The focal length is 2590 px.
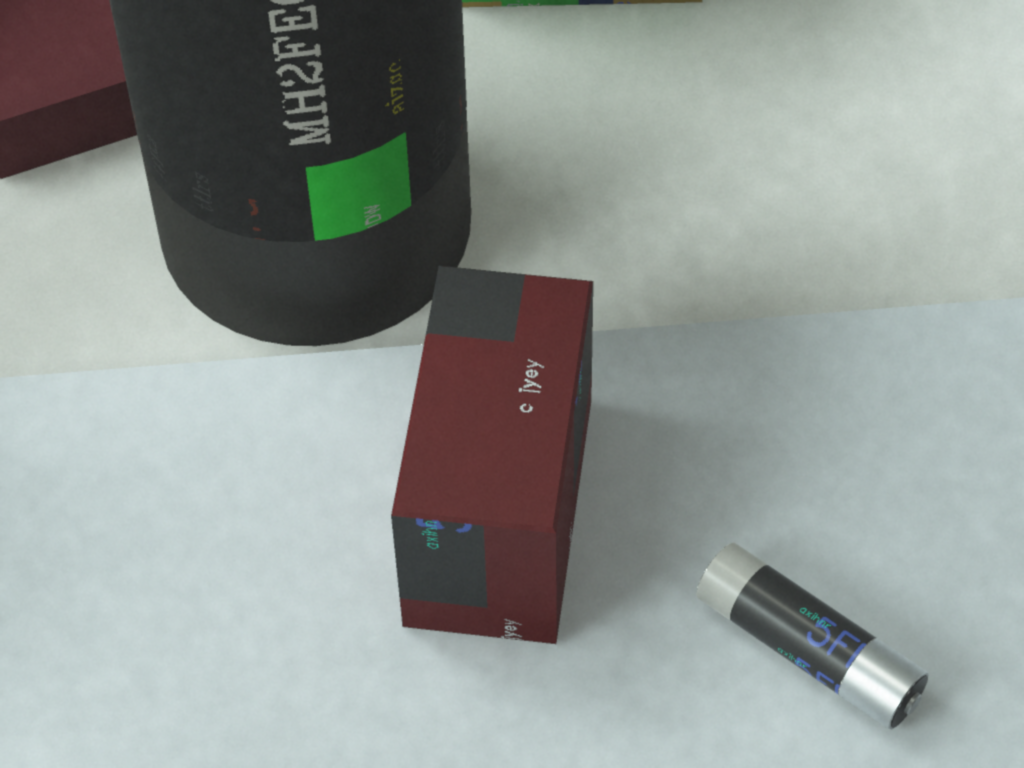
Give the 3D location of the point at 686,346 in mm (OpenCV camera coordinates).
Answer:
(40, -9, 593)

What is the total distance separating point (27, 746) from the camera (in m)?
0.538

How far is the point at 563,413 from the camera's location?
0.527 m

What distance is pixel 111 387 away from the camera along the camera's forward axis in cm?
58.9

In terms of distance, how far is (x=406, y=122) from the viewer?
559 millimetres

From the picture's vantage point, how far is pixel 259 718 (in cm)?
54.1

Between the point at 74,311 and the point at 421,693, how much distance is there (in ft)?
0.456

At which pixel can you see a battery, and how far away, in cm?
(812,635), 53.4 cm

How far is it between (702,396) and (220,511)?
0.365ft

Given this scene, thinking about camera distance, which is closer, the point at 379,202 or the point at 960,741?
the point at 960,741

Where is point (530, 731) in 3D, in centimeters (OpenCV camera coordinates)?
(0.4, 7.2, 53.8)

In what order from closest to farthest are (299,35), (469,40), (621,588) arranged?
(299,35)
(621,588)
(469,40)

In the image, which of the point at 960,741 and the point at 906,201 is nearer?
the point at 960,741

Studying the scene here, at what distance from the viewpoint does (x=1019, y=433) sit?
578 mm

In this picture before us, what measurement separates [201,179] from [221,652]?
4.07 inches

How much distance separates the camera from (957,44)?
660 millimetres

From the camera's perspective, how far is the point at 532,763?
53.4cm

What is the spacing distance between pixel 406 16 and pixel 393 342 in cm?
10.1
